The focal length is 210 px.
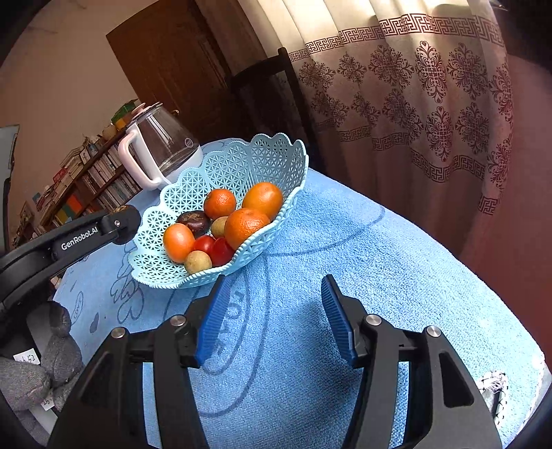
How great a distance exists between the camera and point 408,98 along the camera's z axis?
0.412 meters

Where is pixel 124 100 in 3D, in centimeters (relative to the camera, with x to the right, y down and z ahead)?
(-126.8, -106.8, 123.2)

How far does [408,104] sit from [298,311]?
1.976ft

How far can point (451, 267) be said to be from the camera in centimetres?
10.5

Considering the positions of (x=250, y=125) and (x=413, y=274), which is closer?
(x=413, y=274)

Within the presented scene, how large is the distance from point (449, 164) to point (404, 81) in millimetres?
252

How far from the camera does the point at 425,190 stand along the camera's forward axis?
1.719 feet

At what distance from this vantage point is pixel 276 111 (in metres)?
1.017

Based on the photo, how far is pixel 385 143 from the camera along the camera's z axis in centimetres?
65.1

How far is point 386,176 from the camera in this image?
0.735 meters

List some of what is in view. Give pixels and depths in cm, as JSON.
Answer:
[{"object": "dark fruit", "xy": [193, 221], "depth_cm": 23.2}]

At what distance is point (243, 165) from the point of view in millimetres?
277

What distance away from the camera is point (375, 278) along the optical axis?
0.123 meters

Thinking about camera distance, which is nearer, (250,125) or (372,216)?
(372,216)

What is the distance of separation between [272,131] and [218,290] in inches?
45.79

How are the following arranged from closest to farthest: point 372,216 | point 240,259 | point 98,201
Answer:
point 240,259
point 372,216
point 98,201

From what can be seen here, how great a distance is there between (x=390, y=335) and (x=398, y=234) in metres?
0.099

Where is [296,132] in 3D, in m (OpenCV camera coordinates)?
(0.122, -0.510, 1.073)
